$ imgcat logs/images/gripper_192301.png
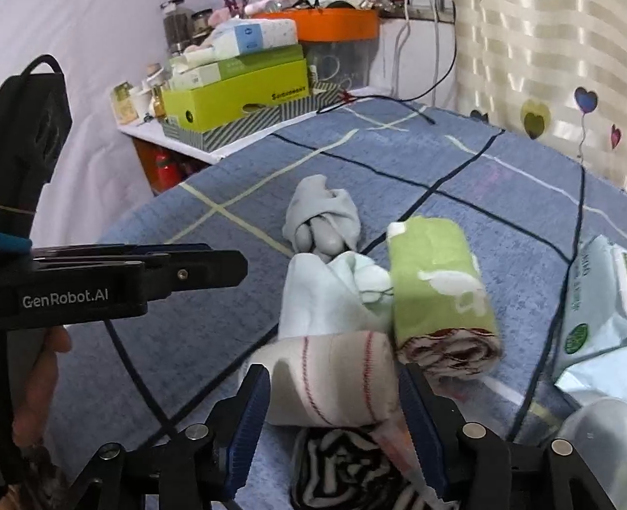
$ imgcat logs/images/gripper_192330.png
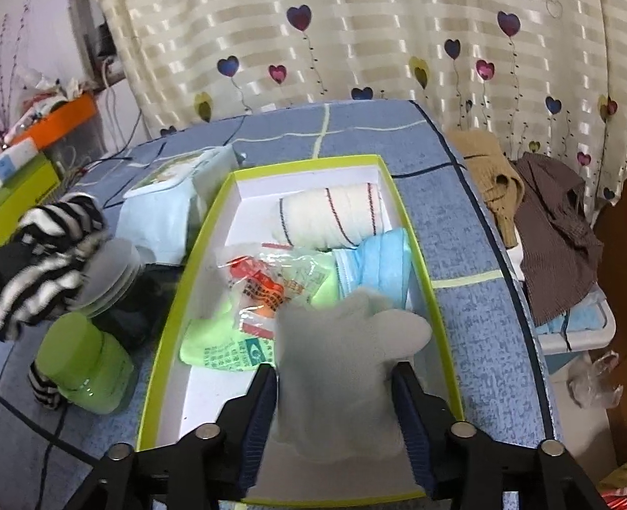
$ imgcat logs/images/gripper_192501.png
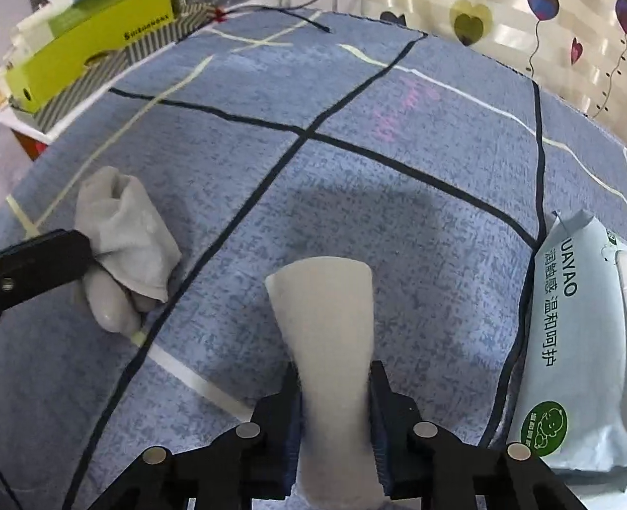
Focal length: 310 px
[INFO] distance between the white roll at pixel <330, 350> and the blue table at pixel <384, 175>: 11.7 centimetres.
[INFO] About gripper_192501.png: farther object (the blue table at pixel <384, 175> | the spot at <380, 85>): The spot at <380, 85>.
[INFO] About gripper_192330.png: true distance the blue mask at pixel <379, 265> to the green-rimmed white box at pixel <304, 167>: 16.4 centimetres.
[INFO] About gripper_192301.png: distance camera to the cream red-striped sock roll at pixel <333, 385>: 12.3 centimetres.
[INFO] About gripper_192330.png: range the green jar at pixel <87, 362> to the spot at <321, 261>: 16.5 centimetres.
